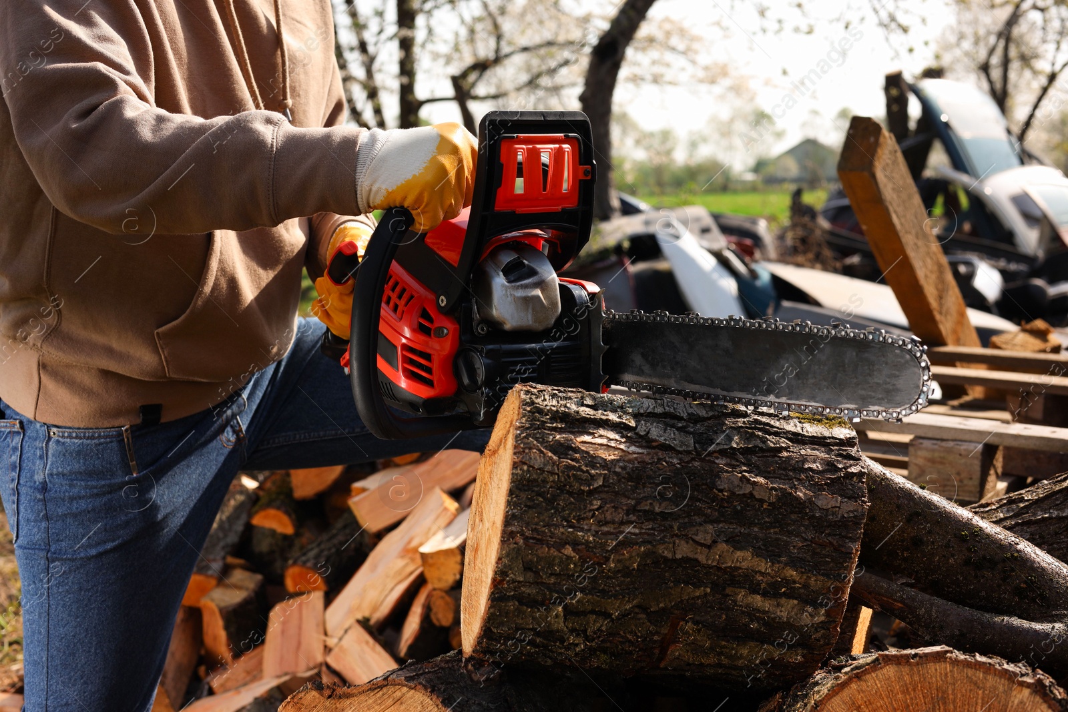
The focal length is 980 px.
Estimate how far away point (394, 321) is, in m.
1.285
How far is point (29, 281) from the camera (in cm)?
116.2
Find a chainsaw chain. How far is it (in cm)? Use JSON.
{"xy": [781, 325], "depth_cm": 118.8}
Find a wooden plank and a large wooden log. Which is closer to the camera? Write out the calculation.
Wooden plank: pixel (902, 236), depth ≈ 216.7 cm
Large wooden log: pixel (662, 539), depth ≈ 106.0 cm
Depths: 106.0 < 216.7
Closer: large wooden log
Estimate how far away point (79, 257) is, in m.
1.170
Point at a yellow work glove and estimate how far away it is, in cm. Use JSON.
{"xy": [416, 172], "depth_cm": 107.2}
